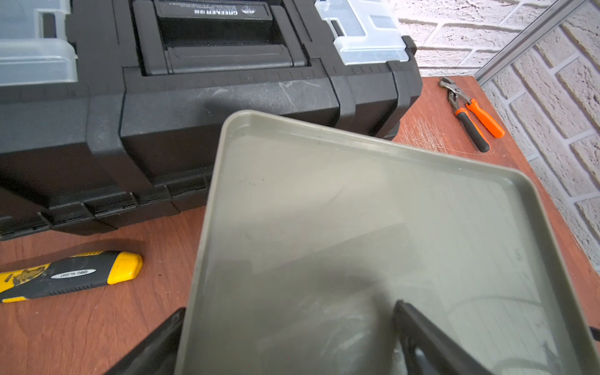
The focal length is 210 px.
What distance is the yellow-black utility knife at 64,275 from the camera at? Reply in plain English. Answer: Close to 21.8 centimetres.
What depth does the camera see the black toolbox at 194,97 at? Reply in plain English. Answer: Close to 14.3 centimetres.
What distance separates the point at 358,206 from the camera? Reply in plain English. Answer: Around 11.7 centimetres.
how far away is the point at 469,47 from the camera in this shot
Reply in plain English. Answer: It's 51.1 centimetres away.
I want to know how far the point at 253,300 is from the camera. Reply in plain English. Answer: Roughly 9.1 centimetres from the viewpoint.
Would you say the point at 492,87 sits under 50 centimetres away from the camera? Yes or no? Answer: No
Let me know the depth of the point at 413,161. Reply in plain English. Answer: I'd say 13.8 centimetres.
